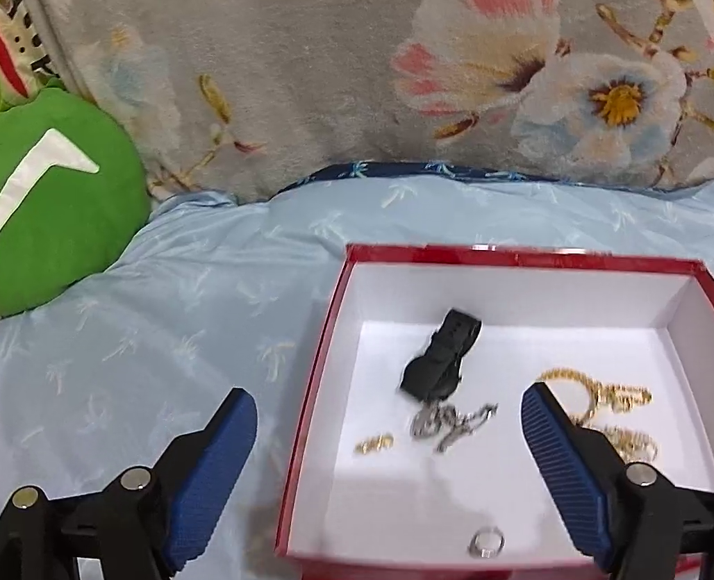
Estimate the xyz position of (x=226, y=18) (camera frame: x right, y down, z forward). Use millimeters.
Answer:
(-145, -287, 375)

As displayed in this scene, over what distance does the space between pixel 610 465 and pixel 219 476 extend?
0.277 ft

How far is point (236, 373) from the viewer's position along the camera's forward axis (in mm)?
370

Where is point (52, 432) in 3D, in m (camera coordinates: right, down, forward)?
(-0.294, 0.138, 0.317)

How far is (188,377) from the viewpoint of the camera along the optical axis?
368 millimetres

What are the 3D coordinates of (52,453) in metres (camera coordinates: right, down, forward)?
(-0.284, 0.152, 0.300)

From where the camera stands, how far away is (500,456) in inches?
11.33

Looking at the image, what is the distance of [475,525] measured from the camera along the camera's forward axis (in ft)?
0.82

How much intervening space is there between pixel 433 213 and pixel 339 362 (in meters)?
0.21

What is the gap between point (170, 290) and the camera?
452mm

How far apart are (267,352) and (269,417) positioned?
0.07m

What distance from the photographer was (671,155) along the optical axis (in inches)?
16.84

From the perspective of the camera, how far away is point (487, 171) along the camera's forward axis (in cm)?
49.1

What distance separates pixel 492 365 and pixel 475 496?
0.12 meters

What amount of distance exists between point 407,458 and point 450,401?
61 millimetres

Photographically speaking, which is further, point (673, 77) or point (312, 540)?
point (673, 77)

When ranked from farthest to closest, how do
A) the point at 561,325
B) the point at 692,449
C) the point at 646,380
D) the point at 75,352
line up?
1. the point at 75,352
2. the point at 561,325
3. the point at 646,380
4. the point at 692,449

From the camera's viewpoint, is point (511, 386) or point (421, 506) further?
point (511, 386)

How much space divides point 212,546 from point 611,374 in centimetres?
35.2

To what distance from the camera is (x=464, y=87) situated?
0.41m

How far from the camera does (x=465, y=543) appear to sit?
24.2cm

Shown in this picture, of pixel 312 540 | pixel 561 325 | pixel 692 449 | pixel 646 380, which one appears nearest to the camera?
pixel 312 540

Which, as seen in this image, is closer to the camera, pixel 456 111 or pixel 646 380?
pixel 646 380
